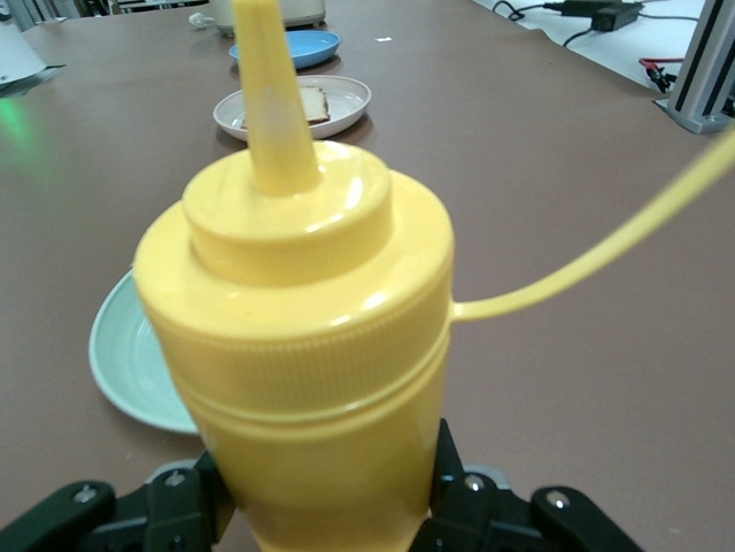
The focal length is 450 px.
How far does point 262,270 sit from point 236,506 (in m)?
0.096

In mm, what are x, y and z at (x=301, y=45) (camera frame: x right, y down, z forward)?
(-130, -437, 831)

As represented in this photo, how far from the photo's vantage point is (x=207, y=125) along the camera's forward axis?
588mm

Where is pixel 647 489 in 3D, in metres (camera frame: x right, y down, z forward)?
(0.127, 0.097, 0.202)

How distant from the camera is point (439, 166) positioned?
456 mm

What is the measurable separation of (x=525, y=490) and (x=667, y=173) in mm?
356

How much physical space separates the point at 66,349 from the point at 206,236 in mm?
291

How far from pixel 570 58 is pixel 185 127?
599 millimetres

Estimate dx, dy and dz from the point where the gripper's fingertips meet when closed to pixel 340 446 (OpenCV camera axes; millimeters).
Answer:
(5, -29, -82)

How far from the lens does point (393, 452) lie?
92 millimetres

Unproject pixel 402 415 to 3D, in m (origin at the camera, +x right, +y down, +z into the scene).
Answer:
(0.006, 0.026, 0.085)

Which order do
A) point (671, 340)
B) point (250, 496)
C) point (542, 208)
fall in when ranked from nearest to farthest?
point (250, 496) < point (671, 340) < point (542, 208)

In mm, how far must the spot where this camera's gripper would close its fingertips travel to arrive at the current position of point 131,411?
126

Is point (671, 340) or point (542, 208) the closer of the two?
point (671, 340)

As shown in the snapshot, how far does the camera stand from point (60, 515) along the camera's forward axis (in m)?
0.099

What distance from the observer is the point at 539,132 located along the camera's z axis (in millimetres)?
503

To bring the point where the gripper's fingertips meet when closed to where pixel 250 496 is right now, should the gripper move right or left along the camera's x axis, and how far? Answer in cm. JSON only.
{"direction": "left", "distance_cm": 1.7}

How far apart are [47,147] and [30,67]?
0.404 metres

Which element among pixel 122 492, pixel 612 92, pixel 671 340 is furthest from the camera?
pixel 612 92

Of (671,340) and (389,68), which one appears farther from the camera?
(389,68)

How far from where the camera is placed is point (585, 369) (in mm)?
254

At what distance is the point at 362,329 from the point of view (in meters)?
0.068

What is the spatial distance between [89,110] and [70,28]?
0.801 metres

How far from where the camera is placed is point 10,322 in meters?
0.319

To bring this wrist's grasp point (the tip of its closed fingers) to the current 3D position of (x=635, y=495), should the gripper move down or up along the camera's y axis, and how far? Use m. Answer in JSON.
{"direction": "down", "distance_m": 0.039}

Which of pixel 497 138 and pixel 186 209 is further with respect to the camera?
pixel 497 138

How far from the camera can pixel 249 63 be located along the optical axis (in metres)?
0.068
